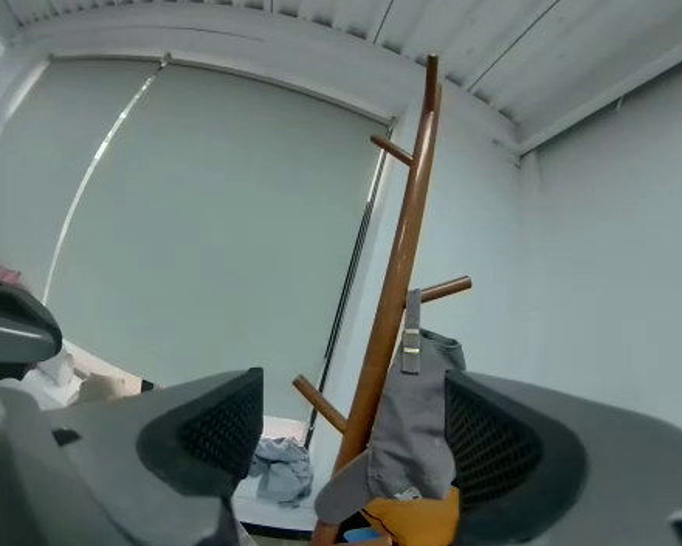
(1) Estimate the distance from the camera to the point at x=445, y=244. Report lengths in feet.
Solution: Approximately 4.0 ft.
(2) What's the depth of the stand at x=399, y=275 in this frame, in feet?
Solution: Approximately 0.9 ft.
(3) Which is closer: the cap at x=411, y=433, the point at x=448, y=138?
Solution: The cap at x=411, y=433.
